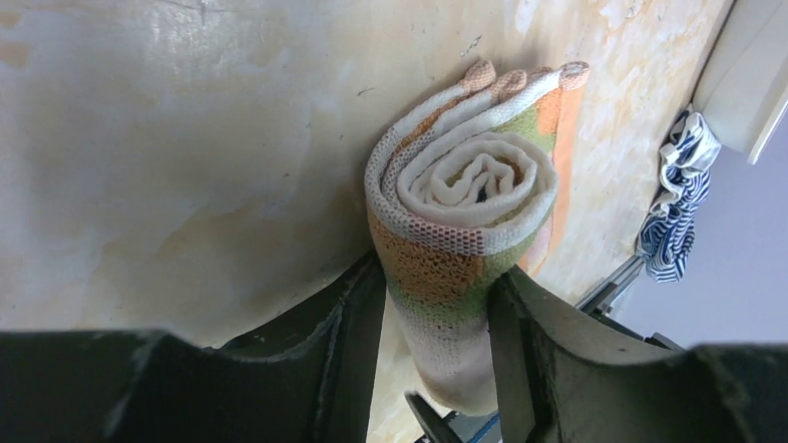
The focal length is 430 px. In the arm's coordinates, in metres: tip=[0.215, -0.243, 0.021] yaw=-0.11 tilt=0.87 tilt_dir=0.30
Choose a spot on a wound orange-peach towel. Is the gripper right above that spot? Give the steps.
Wound orange-peach towel: pixel (472, 181)
Where the gripper would land: (399, 239)
Offset right in the image ≈ 0.004 m
Offset up in the image ≈ 0.034 m
Image right, in the arm's axes = (cos(yaw), sin(yaw)) = (cos(-0.11), sin(-0.11)) = (0.994, -0.110)
Image up, in the arm's axes = (-sin(yaw), cos(yaw)) = (0.110, 0.994)
Move = offset right · image right + offset up · image up = 0.004 · (0.994, -0.110) + 0.034 · (0.110, 0.994) = (0.008, 0.033) m
Target = tip + move = (0.215, -0.243) + (0.008, 0.033) = (0.223, -0.210) m
Distance to move = √(0.008² + 0.033²) = 0.034 m
Lined up (within 0.02 m)? 0.034 ≥ 0.02, so no
